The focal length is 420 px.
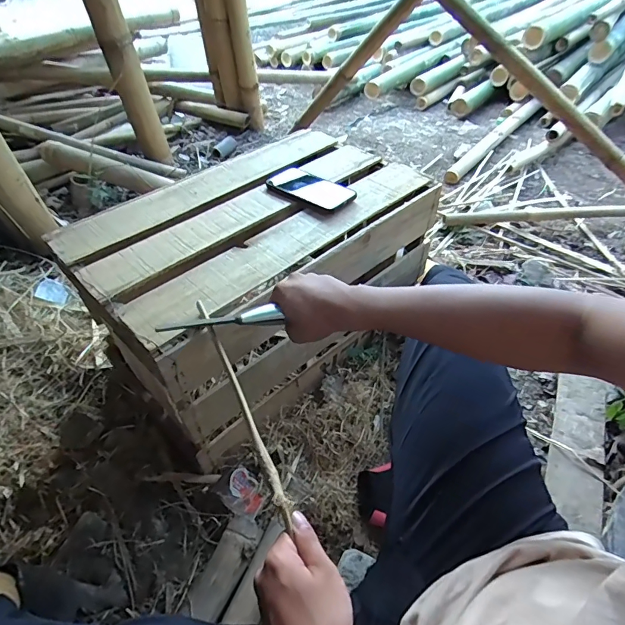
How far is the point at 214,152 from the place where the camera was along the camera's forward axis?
5.466ft

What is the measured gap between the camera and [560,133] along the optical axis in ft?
4.959

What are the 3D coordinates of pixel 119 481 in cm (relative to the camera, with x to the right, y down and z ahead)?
(-34.3, 30.1, 74.4)

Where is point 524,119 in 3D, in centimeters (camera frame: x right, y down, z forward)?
(88.8, -80.6, 174.8)

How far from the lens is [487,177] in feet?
4.769

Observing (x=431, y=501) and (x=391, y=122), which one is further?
(x=391, y=122)

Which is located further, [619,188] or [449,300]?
[619,188]

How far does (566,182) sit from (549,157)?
0.501 feet

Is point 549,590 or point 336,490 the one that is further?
point 336,490

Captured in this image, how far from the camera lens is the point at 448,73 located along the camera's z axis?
2.073m

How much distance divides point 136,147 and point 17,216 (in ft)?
2.083

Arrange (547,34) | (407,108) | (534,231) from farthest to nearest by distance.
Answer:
(407,108) → (547,34) → (534,231)

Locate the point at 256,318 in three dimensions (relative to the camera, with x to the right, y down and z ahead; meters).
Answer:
(-0.067, 0.007, 0.503)

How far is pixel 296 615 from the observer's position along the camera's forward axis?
31.3cm

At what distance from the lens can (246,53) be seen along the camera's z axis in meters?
1.688

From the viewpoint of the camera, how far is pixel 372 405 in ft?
2.666

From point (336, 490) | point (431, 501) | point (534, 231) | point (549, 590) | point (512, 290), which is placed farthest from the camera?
point (534, 231)

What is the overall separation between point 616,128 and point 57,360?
6.897ft

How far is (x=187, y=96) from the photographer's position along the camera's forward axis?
187.7 centimetres

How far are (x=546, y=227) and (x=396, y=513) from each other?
1114mm

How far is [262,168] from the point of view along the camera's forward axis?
80.7 cm

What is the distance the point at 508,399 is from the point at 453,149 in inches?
56.18

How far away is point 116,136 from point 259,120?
580 millimetres
